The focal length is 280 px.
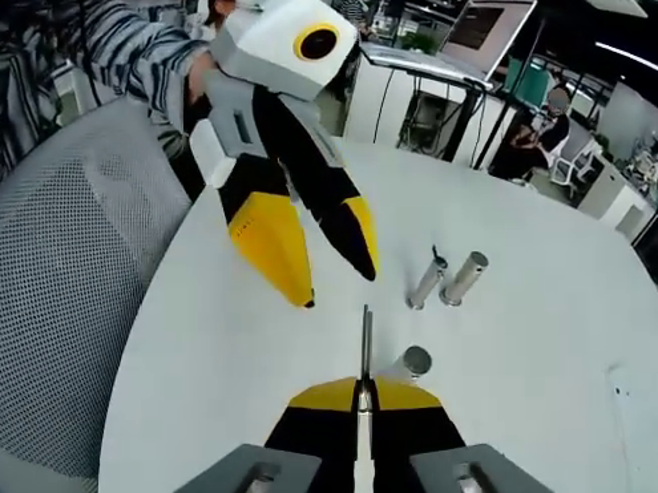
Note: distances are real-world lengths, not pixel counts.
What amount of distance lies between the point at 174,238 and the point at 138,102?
16.6 cm

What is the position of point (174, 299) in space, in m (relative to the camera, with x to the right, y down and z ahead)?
(-0.140, 0.047, 0.225)

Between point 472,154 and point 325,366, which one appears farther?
point 472,154

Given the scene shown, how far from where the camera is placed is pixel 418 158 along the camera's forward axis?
19.50 inches

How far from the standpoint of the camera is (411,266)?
299 millimetres

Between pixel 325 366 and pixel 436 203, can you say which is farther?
pixel 436 203

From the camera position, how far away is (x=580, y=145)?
1.624 meters

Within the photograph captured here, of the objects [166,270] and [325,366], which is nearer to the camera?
[325,366]

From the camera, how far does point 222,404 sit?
0.172 meters

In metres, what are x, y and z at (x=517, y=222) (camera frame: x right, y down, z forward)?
(0.329, -0.045, 0.414)

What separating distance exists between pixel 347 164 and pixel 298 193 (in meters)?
0.281

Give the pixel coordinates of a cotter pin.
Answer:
(366, 346)

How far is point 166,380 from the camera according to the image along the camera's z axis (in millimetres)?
174

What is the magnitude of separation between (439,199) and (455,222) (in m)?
0.052

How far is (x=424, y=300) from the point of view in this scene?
268 millimetres

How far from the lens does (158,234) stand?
10.66 inches

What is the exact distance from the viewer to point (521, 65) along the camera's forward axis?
1.140 m

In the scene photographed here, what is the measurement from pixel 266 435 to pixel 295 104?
22.7 cm
